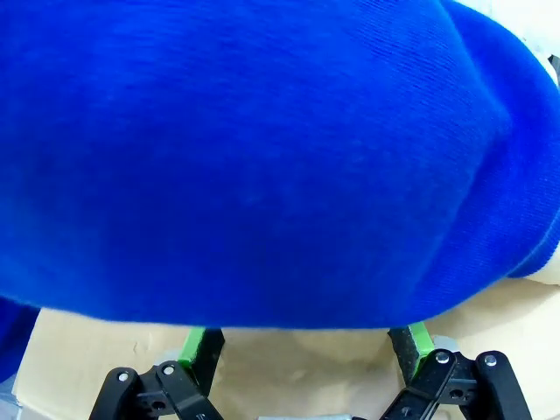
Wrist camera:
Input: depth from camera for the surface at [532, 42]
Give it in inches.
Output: About 14.5 inches from the camera.
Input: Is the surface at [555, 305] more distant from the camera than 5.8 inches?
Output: Yep
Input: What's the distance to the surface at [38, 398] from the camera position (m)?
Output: Approximately 0.215 metres.
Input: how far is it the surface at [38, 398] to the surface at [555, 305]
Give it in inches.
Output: I'd say 20.4 inches.
